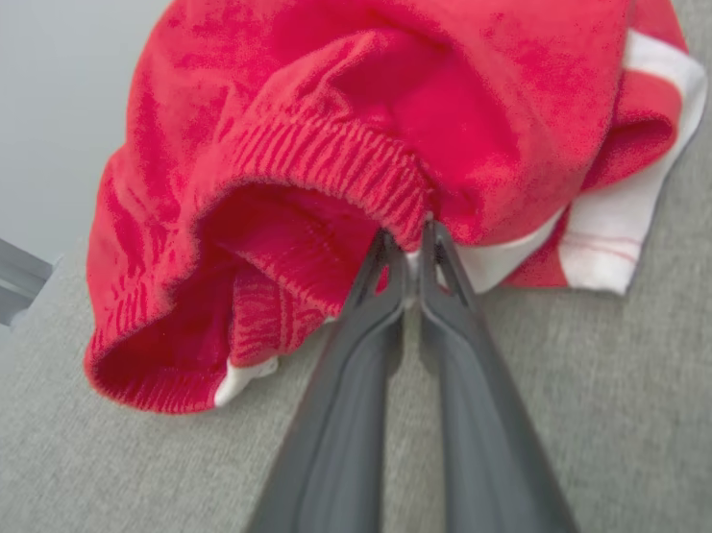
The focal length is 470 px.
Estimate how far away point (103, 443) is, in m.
0.169
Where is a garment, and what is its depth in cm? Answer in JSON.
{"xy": [416, 60], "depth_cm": 10.8}
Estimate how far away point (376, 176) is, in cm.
10.0
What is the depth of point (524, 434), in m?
0.061
